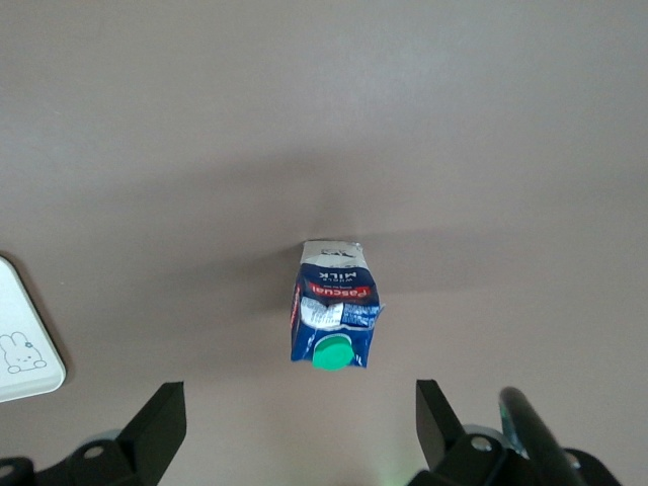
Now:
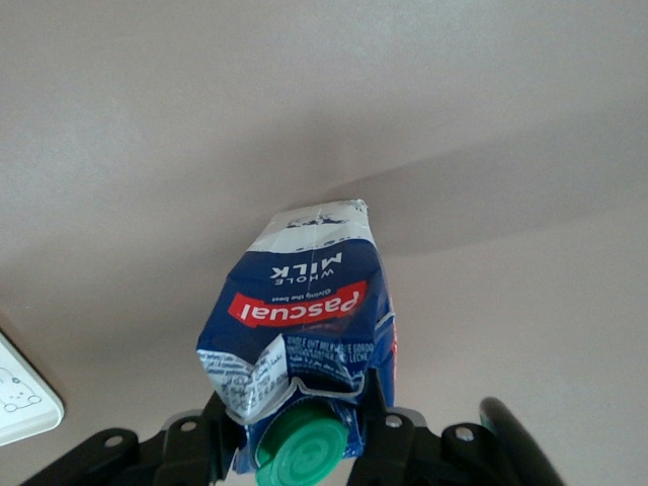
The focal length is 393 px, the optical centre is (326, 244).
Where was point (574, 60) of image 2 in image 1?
[487, 175]
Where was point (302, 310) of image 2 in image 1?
[339, 292]
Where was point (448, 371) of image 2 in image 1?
[385, 372]
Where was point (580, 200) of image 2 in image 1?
[484, 262]
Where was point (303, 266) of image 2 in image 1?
[335, 274]
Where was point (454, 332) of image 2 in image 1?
[393, 343]
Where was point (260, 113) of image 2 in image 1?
[287, 171]
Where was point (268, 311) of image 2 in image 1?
[323, 290]
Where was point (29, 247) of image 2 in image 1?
[81, 235]
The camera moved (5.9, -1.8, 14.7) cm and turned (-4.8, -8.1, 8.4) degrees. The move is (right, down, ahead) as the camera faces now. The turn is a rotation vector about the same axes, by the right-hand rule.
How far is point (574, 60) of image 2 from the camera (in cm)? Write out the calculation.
In image 1: (487, 175)
Lens distortion: small
With the camera's turn undone = (487, 175) rotated by (4.8, 8.1, -8.4) degrees = (545, 105)
Parallax in y = 105 - 60 = 45 px
Pixels from centre = 105 - 244 = -139 px
Depth = (focal length × move down - pixels from centre × move ahead) / parallax = (393 × (-1.8) - (-139) × 14.7) / 45 = (-707.4 - (-2043.3)) / 45 = 1335.9 / 45 = 29.7 cm
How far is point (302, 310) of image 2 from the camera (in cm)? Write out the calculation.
In image 1: (339, 292)
Lens distortion: small
With the camera's turn undone = (339, 292) rotated by (4.8, 8.1, -8.4) degrees = (399, 253)
Parallax in x = 399 - 302 = 97 px
Pixels from centre = 399 - 326 = 73 px
Depth = (focal length × move right - pixels from centre × move ahead) / parallax = (393 × 5.9 - 73 × 14.7) / 97 = (2318.7 - 1073.1) / 97 = 1245.6 / 97 = 12.8 cm
